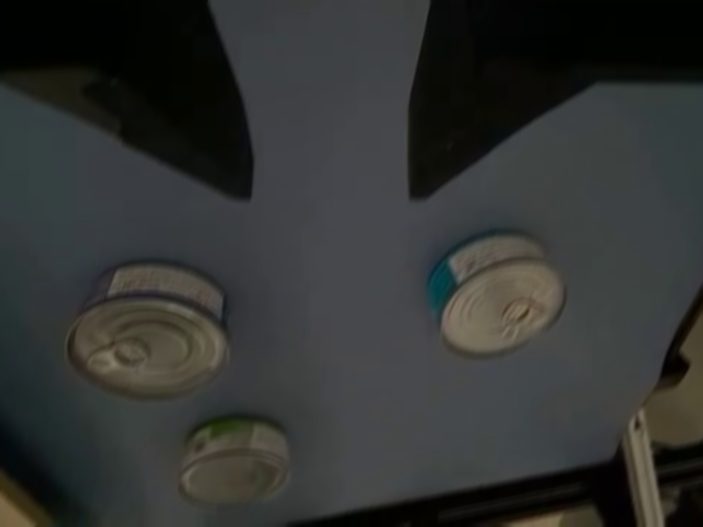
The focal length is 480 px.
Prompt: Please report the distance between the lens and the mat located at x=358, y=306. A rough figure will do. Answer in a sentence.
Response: I'd say 32 cm.

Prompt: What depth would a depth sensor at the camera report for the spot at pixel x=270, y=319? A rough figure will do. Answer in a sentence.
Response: I'd say 31 cm.

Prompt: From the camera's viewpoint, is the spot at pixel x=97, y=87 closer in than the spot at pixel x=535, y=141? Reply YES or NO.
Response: YES.

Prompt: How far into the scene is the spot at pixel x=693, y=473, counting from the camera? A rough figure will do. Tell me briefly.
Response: Looks like 57 cm.

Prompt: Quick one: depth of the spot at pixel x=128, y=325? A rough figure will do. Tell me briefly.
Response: Close to 26 cm.

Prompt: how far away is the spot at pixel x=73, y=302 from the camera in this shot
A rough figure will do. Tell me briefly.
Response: 28 cm from the camera.

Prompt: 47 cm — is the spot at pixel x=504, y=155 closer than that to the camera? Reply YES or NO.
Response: YES.

